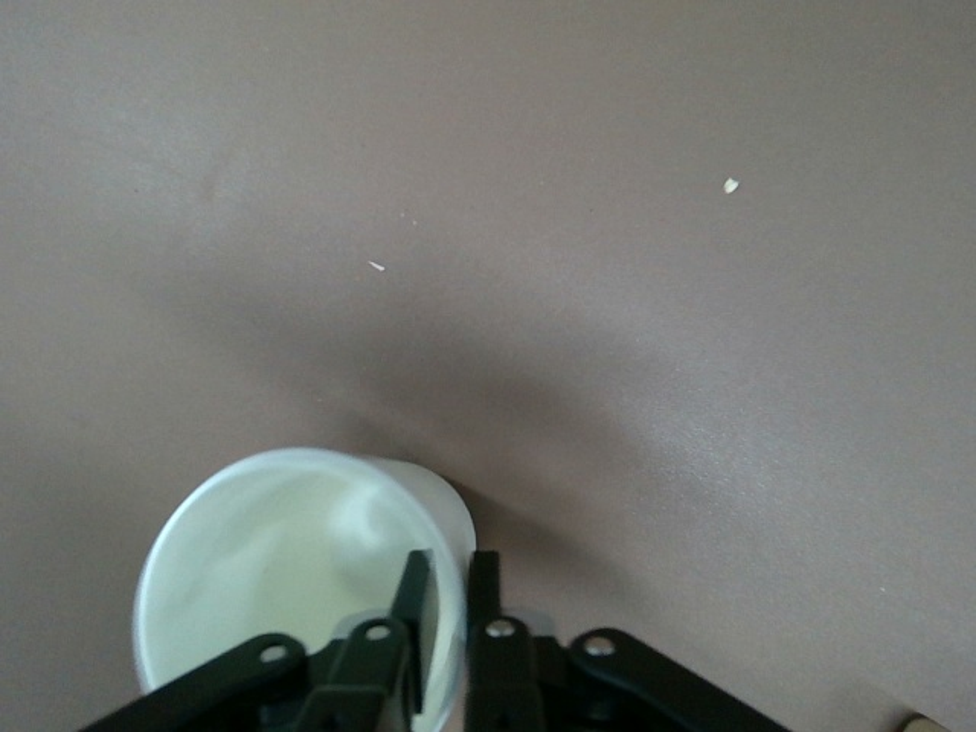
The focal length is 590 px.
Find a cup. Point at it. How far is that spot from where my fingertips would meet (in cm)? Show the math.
Where the fingertips would meet: pixel (452, 583), depth ≈ 16.4 cm
Cup: pixel (293, 542), depth ≈ 18.2 cm
Forward = object depth - fingertip depth = 18.2 - 16.4 = 1.8 cm
Right of the fingertips ≈ -5.1 cm
Down from the fingertips ≈ -0.6 cm
Total distance = sqrt(forward^2 + right^2 + down^2) = sqrt(1.8^2 + (-5.1)^2 + (-0.6)^2) = 5.4 cm
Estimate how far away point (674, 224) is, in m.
0.20
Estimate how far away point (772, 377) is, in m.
0.20
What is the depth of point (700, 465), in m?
0.20
